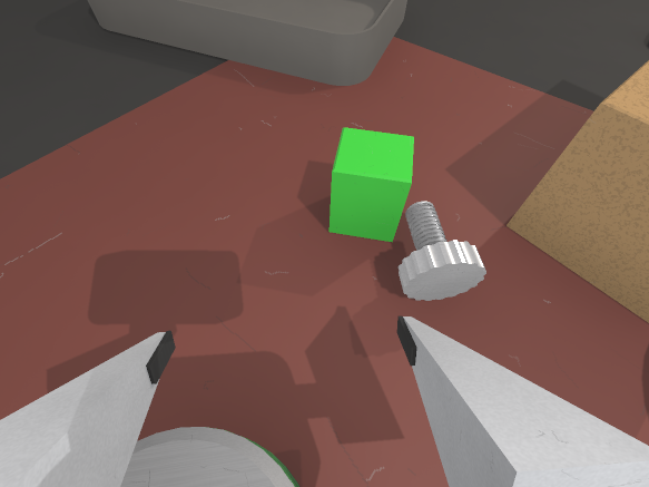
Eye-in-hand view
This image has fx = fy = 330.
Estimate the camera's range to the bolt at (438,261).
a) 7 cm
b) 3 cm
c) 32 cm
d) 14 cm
d
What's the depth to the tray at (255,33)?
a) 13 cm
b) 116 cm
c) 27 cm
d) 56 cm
c
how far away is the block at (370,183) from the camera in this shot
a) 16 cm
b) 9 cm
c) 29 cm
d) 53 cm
a
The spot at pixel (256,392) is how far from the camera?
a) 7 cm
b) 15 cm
b
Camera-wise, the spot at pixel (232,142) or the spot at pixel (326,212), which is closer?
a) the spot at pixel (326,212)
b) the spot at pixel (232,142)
a
